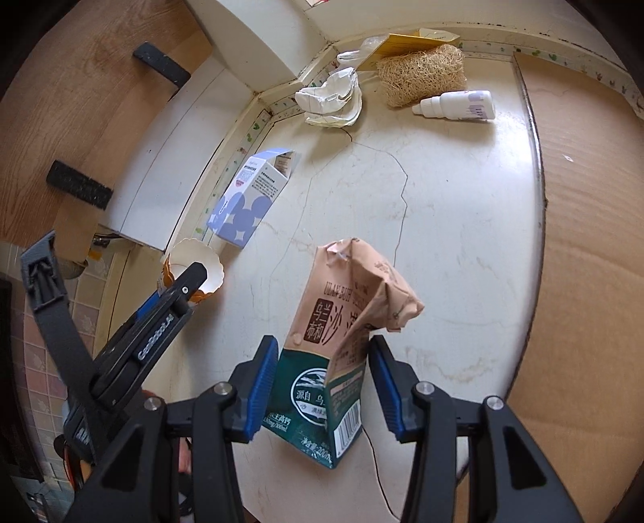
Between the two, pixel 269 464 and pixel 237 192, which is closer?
pixel 269 464

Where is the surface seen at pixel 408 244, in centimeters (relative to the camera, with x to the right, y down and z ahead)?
(5.4, -2.0, 14.9)

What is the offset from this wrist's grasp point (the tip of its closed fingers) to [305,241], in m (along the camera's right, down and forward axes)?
(-0.015, -0.064, 0.066)

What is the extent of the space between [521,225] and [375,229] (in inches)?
3.91

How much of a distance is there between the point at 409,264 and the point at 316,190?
0.108 m

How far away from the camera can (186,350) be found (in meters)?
0.249

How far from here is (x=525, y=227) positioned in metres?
0.109

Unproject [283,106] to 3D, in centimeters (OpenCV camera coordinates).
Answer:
(-5.5, -23.5, 27.9)

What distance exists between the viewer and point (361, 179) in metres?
0.184

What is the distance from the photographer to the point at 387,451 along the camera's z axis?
0.116 meters

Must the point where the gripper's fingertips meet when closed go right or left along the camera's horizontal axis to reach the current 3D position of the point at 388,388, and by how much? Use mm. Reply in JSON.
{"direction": "right", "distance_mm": 22}

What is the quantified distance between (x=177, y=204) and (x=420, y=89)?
11.52 inches

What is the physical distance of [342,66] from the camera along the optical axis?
0.200 meters

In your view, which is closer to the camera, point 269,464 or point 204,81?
point 269,464

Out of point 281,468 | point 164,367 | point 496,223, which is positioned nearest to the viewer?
point 496,223

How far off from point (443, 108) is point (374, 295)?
0.549 ft

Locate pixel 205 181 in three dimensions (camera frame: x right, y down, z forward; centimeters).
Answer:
(-14.9, -11.9, 26.9)

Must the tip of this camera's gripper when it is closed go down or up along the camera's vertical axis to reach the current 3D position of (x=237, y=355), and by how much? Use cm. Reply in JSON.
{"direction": "down", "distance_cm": 3.2}

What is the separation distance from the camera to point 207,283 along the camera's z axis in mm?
201

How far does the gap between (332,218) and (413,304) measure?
0.115m

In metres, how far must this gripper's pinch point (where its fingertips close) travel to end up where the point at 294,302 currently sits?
0.061

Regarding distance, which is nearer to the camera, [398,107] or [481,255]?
[481,255]

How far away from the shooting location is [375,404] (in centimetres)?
13.0

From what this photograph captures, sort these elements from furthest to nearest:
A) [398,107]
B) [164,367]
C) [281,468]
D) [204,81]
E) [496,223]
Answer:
[164,367] > [204,81] > [398,107] > [281,468] > [496,223]

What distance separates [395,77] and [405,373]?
0.721ft

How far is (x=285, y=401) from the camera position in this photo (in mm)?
102

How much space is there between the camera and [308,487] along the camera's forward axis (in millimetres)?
129
